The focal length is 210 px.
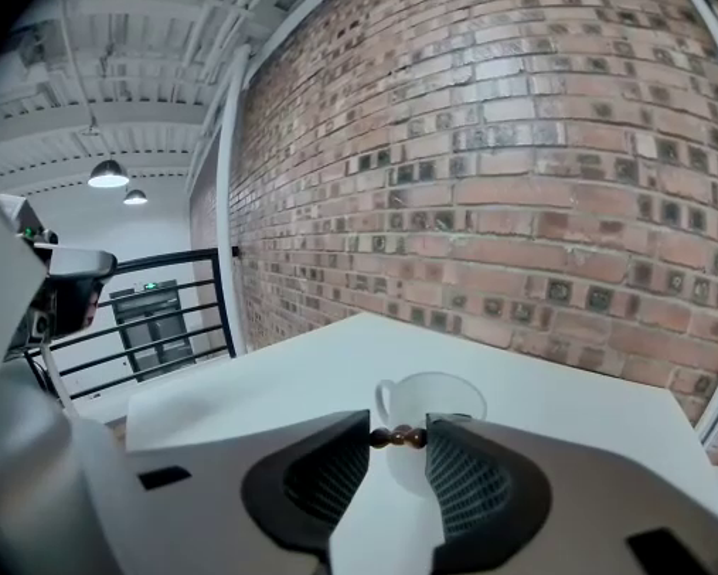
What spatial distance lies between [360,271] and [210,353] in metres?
1.609

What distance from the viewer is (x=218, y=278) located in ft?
4.947

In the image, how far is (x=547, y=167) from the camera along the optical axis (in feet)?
0.962

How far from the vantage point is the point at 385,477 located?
0.544 ft

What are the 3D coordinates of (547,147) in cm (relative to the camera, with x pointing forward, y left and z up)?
(28.4, -35.5, 29.2)

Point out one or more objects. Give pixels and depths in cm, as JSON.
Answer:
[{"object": "pale cup", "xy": [429, 398], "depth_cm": 17.0}, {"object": "white table", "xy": [579, 401], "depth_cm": 19.8}, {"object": "spoon", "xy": [400, 438], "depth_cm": 9.5}]

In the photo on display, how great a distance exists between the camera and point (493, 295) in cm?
41.0

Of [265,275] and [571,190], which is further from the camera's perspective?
[265,275]

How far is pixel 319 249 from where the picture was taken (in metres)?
0.863

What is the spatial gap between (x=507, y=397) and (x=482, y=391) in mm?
42

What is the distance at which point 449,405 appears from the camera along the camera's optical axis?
0.516 ft

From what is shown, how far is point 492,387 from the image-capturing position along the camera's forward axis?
28.3 centimetres

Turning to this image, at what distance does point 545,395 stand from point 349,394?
323 millimetres

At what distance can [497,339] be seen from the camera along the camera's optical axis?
410mm

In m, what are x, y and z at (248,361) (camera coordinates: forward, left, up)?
(0.410, 0.231, -0.147)

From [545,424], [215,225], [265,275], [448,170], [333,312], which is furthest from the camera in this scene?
[215,225]

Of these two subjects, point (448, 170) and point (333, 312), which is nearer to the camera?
point (448, 170)

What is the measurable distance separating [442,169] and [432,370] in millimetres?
459
